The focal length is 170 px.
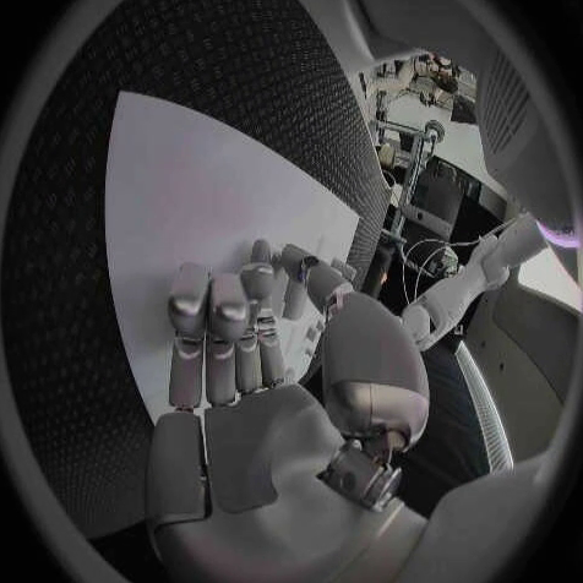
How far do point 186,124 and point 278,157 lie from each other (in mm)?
77

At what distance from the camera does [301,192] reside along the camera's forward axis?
158mm

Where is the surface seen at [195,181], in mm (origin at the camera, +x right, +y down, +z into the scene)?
(-58, -53, 81)

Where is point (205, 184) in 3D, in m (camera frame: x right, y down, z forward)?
(-0.054, -0.054, 0.086)

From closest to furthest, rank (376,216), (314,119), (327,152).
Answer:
(314,119) → (327,152) → (376,216)

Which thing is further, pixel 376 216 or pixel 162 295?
pixel 376 216

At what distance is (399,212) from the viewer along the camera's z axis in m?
0.932

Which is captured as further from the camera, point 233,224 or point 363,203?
point 363,203

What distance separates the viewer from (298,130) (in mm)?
126

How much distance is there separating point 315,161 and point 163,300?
0.592ft

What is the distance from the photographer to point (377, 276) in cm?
141.0

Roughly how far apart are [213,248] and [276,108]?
103 mm

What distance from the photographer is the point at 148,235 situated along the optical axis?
7.0 centimetres

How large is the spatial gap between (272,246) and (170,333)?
108 millimetres

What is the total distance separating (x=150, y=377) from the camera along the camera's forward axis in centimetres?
9.6

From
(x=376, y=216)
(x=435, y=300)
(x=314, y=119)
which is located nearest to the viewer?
(x=314, y=119)

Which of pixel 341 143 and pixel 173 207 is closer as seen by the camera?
pixel 173 207

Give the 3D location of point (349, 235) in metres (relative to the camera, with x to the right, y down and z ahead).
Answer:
(0.120, -0.091, 0.319)

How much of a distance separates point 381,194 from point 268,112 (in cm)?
47.5

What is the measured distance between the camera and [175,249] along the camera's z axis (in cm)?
8.7

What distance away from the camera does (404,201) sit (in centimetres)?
89.4

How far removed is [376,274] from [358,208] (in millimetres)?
1270

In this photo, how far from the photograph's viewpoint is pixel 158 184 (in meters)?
0.064
